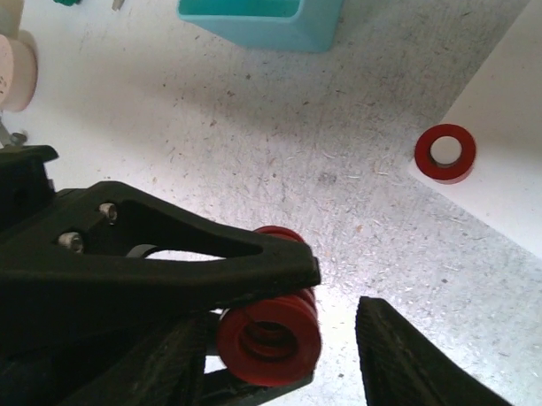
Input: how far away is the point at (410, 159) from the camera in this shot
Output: Close to 24.5 cm.
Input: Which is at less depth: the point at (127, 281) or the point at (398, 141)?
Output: It looks like the point at (127, 281) is nearer.
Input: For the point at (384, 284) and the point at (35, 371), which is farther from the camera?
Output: Looks like the point at (384, 284).
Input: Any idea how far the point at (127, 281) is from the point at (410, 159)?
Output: It's about 21.9 cm.
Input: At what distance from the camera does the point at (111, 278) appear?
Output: About 7.8 cm from the camera.
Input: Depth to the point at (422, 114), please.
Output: Somewhere near 24.1 cm.
